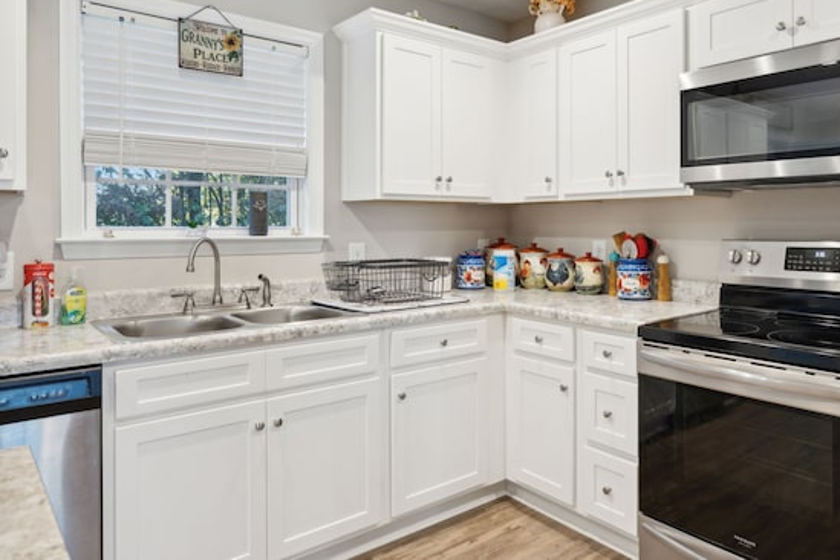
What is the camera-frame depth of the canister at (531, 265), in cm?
332.6
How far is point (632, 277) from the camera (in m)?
2.838
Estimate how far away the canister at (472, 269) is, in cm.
327.9
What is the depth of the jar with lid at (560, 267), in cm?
316.4
